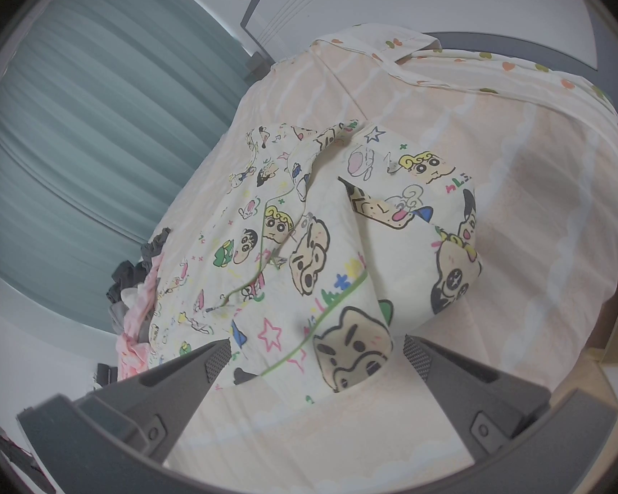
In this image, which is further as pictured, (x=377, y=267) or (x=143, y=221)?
(x=143, y=221)

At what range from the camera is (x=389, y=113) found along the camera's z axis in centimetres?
19.2

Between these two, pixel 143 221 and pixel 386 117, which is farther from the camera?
pixel 143 221

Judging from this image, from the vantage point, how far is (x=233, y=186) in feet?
1.151

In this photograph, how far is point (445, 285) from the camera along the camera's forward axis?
0.083m

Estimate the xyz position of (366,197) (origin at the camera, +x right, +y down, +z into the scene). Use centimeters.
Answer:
(4.0, -3.4, 12.3)

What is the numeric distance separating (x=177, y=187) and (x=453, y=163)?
168.8 cm

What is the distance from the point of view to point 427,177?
5.25 inches

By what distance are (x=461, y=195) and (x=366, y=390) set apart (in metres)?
0.144

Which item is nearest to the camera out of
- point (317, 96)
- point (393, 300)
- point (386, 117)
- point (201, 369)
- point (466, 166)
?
point (201, 369)

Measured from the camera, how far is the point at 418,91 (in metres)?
0.184

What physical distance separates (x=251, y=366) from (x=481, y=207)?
0.235 meters

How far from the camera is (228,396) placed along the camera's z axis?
161mm

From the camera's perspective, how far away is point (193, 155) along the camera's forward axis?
120.9cm

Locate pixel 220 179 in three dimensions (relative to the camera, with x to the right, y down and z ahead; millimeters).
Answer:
(-258, -195, 494)

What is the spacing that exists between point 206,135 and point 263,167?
1.319m

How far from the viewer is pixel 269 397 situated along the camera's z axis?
0.136 metres

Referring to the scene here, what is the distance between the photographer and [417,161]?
14.4 centimetres

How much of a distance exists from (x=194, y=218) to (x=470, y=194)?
605 millimetres

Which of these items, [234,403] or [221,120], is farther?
[221,120]

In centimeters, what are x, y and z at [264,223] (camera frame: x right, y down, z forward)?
(-5.2, -2.7, 21.0)

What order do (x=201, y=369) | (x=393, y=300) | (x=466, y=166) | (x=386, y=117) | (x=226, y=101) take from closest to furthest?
1. (x=201, y=369)
2. (x=393, y=300)
3. (x=466, y=166)
4. (x=386, y=117)
5. (x=226, y=101)

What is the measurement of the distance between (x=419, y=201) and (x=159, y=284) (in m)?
0.652
